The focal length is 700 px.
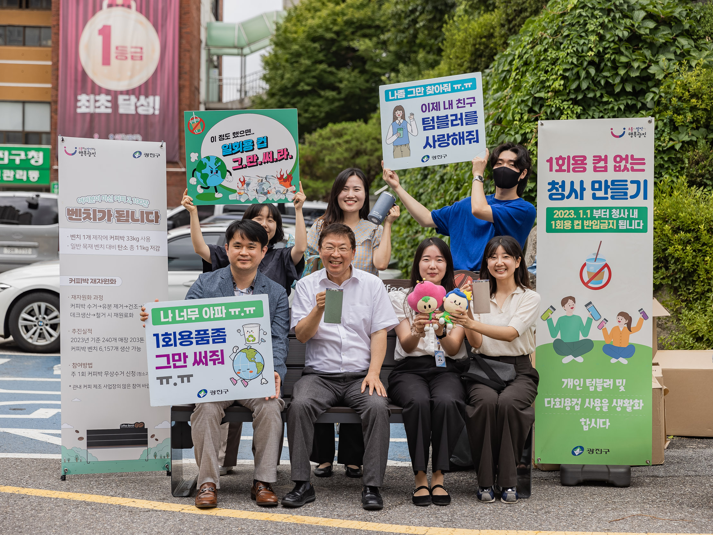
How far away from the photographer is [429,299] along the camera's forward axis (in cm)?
374

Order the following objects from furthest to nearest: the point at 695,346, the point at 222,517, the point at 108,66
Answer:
the point at 108,66 → the point at 695,346 → the point at 222,517

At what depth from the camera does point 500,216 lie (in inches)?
172

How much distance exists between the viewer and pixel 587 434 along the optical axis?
4089 millimetres

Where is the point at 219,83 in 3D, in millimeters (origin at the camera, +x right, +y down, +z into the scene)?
(-6753, -9070, 34437)

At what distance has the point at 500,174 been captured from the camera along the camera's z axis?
14.1 feet

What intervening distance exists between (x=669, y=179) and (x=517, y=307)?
4132 millimetres

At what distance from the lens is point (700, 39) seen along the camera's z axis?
760 centimetres

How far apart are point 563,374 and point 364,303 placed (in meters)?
1.25

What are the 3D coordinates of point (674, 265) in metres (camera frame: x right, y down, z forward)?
(3.02, -0.02, 6.56)

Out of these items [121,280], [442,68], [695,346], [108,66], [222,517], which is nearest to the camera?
[222,517]

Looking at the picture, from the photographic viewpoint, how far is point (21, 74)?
98.1ft

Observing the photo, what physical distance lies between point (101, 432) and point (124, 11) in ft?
77.7

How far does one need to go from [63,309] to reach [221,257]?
0.98m

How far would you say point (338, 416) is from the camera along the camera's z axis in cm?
386

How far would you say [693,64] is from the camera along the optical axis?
24.0 ft

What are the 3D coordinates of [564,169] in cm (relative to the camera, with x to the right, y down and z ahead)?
(122, -57, 406)

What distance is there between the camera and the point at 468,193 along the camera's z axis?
807cm

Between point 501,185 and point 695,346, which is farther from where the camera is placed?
point 695,346

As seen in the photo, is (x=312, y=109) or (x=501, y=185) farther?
(x=312, y=109)

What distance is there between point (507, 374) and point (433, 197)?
5.68 metres

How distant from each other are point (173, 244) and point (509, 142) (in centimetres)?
404

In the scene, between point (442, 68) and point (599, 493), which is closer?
point (599, 493)
